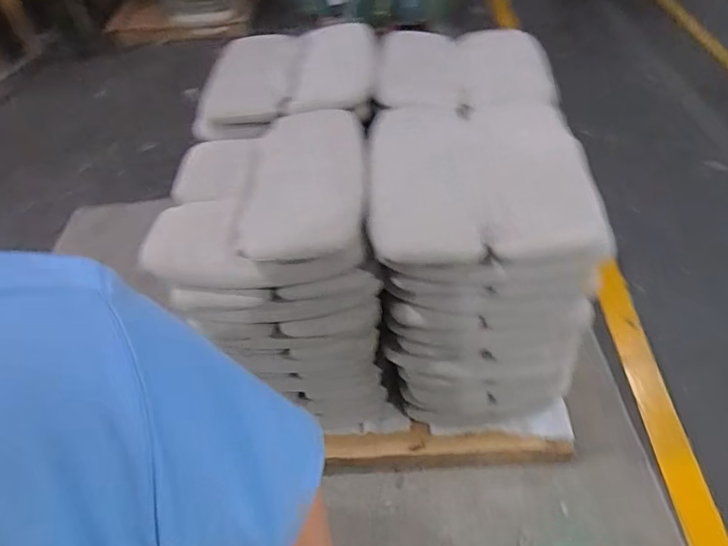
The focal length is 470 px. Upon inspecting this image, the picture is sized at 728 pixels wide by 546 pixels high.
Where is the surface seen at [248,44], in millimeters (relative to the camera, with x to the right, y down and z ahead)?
(-326, -642, 1317)

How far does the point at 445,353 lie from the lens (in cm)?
105.9

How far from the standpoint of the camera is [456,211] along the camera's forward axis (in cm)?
84.2

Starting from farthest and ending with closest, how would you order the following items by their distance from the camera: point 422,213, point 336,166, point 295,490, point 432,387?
point 432,387
point 336,166
point 422,213
point 295,490

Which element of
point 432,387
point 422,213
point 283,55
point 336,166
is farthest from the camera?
point 283,55

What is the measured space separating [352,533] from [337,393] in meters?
0.40

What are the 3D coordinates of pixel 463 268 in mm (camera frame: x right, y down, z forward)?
(180, -8, 848)

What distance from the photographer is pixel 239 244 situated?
860mm

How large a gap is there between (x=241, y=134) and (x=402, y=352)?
0.65 meters

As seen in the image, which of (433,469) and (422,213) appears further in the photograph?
(433,469)

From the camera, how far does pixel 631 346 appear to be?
1.71 m

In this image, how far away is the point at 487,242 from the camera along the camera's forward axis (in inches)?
31.96

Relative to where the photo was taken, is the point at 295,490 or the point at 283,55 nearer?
the point at 295,490

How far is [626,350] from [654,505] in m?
0.54

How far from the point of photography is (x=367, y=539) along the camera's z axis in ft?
4.12

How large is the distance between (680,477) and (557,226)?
3.944 ft

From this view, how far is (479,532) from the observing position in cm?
125.3

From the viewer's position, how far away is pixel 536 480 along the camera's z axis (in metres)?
1.34

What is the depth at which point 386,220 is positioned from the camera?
33.68 inches

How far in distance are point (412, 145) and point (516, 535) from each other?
1038 mm

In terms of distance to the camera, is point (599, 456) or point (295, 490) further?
point (599, 456)

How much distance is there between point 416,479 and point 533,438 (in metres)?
0.35

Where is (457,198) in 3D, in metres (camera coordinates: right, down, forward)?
(0.172, -0.137, 0.856)
